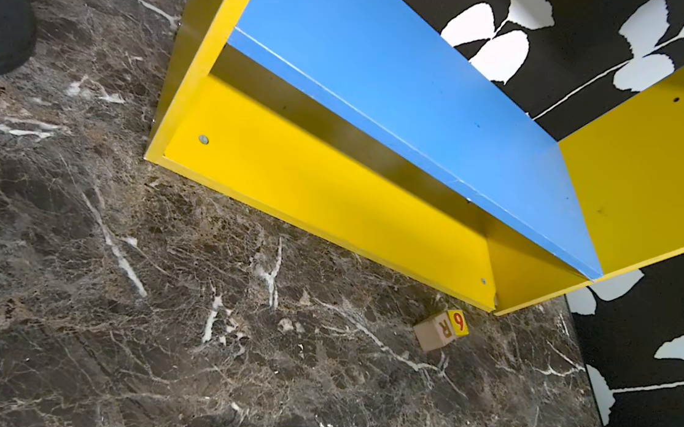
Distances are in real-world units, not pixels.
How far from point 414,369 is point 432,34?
0.338 m

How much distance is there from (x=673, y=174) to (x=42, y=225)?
610mm

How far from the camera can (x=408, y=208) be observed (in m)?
0.549

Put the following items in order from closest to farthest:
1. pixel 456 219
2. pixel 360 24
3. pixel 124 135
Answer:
1. pixel 124 135
2. pixel 360 24
3. pixel 456 219

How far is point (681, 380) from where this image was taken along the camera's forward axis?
0.697 m

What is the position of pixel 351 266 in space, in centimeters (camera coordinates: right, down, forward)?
(0.8, 5.5, 44.4)

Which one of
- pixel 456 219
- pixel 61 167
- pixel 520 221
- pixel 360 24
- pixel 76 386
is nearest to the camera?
pixel 76 386

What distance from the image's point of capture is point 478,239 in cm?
63.6

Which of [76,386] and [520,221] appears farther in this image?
[520,221]

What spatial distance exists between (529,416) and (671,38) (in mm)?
519

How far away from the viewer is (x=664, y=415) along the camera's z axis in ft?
2.274

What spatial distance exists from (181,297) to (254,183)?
5.08 inches

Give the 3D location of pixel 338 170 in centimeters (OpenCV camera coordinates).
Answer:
(-0.7, -4.5, 48.6)

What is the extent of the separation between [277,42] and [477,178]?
0.699 ft

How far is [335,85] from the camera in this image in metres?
0.301

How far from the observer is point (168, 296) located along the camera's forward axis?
297 millimetres

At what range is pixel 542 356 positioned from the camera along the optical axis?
63.6 centimetres

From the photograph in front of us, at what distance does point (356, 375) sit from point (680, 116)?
45.8cm

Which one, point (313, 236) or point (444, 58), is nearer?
point (313, 236)

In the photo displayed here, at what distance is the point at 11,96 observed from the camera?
0.288 metres

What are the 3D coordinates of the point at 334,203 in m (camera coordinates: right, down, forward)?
(-0.011, -0.008, 0.457)

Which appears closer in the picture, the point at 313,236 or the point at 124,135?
the point at 124,135

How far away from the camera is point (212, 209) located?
0.358 meters
